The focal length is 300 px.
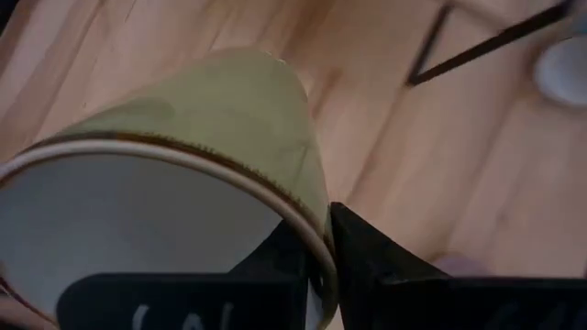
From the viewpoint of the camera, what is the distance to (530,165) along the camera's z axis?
37.0 centimetres

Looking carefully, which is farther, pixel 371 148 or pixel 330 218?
pixel 371 148

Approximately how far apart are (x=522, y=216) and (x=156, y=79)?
1.526 feet

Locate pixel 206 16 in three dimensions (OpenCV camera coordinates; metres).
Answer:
(-0.094, -0.161, 0.312)

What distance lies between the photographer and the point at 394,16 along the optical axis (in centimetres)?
33.8

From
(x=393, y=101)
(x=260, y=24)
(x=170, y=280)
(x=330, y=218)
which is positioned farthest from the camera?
(x=393, y=101)

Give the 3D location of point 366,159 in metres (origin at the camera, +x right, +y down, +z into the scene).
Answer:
(0.082, -0.010, 0.343)

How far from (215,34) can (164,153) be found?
29.2cm

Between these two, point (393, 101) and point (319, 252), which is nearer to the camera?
point (319, 252)

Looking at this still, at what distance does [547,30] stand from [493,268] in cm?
30.3

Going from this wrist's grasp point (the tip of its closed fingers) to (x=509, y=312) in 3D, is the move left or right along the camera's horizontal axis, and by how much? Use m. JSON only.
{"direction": "right", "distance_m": 0.016}

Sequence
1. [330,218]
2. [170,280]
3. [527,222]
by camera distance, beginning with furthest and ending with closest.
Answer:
[527,222], [330,218], [170,280]

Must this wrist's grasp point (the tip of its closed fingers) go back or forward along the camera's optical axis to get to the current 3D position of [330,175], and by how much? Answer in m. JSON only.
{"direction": "forward", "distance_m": 0.229}

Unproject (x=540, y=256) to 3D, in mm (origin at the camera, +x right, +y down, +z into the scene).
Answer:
(317, 114, 379)

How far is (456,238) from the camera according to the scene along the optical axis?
0.36m

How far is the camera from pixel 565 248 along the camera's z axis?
1.257ft

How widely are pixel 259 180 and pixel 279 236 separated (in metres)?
0.02

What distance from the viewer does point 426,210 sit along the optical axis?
356mm

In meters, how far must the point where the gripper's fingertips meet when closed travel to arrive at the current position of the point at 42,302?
0.11

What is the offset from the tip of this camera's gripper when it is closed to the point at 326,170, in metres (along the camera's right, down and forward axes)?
(0.025, -0.016, 0.229)

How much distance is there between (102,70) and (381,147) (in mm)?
311

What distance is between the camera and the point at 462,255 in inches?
14.19

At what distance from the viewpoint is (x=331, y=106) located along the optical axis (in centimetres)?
33.5

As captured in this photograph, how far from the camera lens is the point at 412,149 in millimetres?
350

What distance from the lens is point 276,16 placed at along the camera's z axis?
32.1 centimetres

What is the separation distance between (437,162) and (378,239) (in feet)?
1.04

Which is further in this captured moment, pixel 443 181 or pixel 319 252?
pixel 443 181
